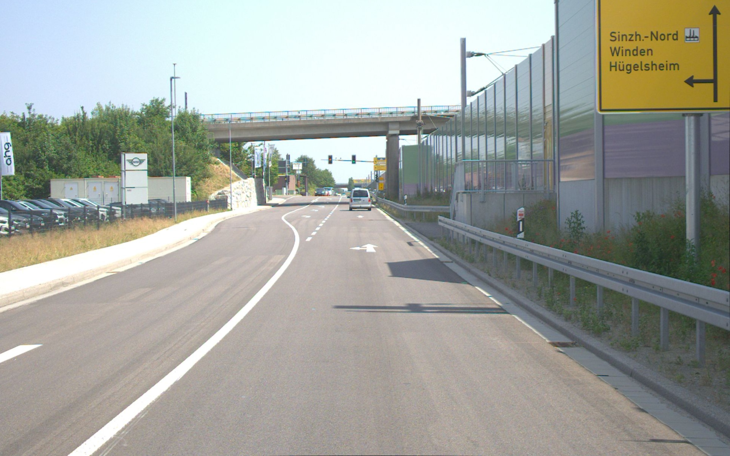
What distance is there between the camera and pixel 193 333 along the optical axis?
51.0 feet

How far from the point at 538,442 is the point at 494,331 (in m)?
7.12

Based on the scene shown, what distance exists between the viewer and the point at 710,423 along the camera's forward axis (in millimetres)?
9325

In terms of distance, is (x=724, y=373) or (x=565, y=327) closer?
(x=724, y=373)

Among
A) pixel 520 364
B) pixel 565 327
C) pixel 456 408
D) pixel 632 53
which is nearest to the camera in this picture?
pixel 456 408

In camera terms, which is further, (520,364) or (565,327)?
(565,327)

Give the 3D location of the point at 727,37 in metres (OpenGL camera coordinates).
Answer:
(4.85, 2.45, -17.31)

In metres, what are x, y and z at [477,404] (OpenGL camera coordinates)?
(0.90, -1.41, -10.24)

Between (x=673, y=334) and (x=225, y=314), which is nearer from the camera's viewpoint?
(x=673, y=334)

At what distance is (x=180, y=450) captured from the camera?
327 inches

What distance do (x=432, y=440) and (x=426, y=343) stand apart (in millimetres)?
5734

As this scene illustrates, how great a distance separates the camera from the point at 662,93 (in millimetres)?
17386

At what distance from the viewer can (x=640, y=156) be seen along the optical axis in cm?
2452

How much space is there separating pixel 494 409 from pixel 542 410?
16.5 inches

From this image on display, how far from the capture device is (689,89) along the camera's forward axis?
17.4m

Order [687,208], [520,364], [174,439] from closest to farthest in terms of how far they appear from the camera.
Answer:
[174,439] < [520,364] < [687,208]

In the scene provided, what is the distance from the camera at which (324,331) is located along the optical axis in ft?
51.4

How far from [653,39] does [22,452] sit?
11.7 metres

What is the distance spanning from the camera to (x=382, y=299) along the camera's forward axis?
20.3 m

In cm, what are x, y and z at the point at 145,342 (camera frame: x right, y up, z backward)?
(-243, -133, -1458)

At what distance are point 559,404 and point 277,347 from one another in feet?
14.7

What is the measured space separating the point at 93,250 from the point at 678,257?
1921 centimetres

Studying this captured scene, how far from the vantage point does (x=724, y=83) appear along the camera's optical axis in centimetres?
1735
